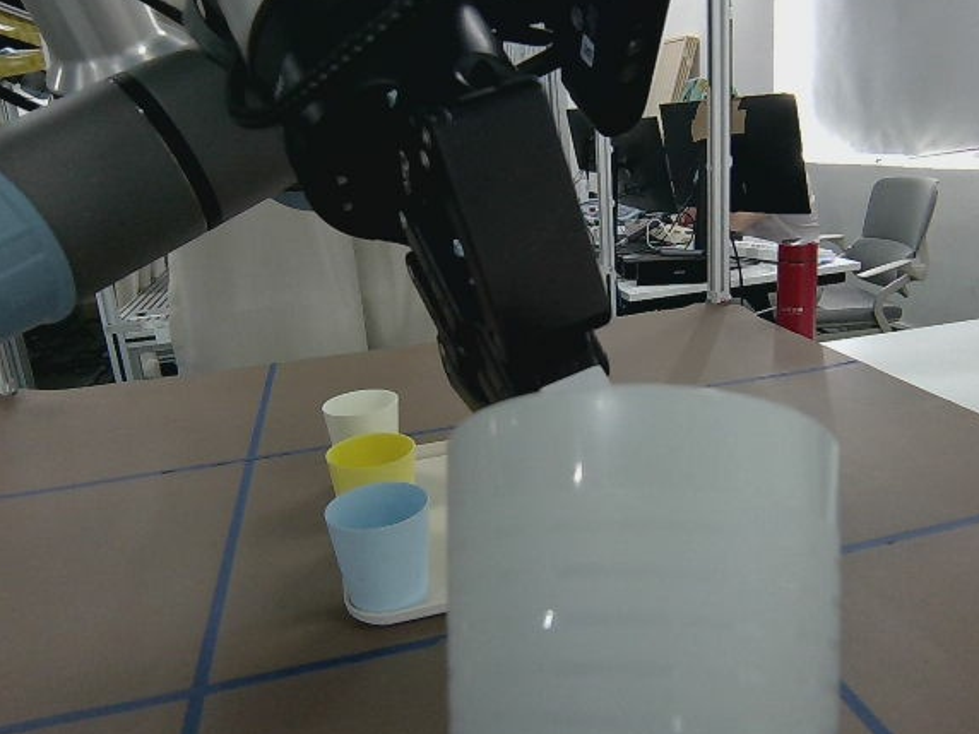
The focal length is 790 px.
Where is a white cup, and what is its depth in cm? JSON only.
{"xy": [642, 606], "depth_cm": 14.1}
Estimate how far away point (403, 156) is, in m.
0.244
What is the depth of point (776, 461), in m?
0.152
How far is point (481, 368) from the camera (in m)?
0.248
